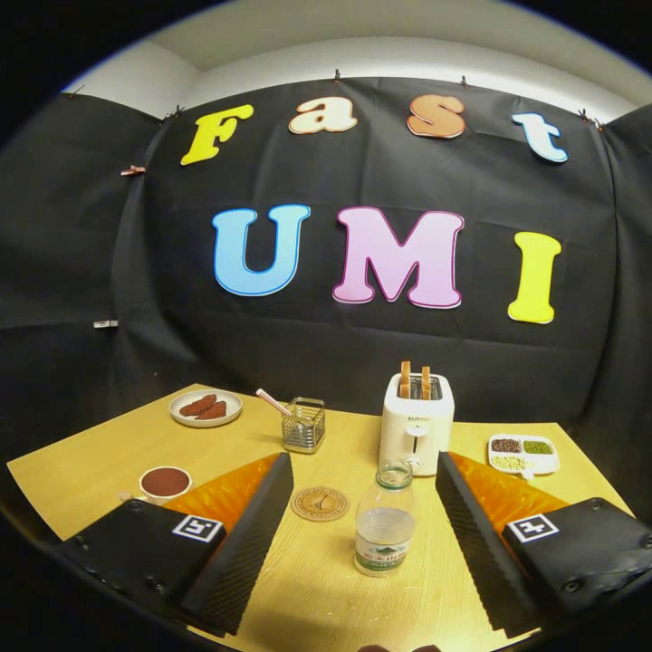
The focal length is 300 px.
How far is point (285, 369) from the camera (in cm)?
85.8
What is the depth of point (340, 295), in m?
0.79
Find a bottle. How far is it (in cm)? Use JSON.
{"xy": [387, 510], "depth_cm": 21.6}
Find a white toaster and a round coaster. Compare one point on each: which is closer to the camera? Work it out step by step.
White toaster: at (416, 419), depth ≈ 46.4 cm
Round coaster: at (319, 501), depth ≈ 40.4 cm
Compare the depths: 40.4 < 46.4
Answer: round coaster
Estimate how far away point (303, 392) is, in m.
0.86
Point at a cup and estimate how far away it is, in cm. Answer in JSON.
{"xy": [166, 481], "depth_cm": 30.0}
